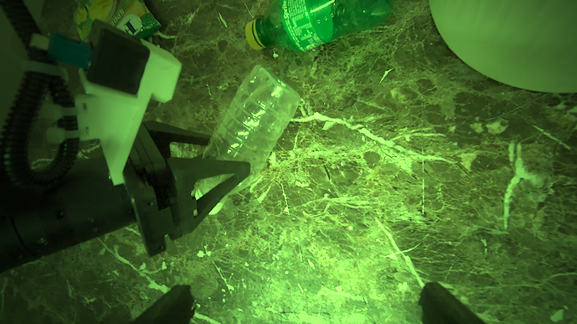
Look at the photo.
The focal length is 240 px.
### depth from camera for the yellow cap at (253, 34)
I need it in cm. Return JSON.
{"value_cm": 27.6}

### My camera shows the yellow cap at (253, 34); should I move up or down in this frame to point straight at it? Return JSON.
{"value": "up"}

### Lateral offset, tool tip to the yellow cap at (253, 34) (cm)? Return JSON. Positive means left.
{"left_cm": 5.8}

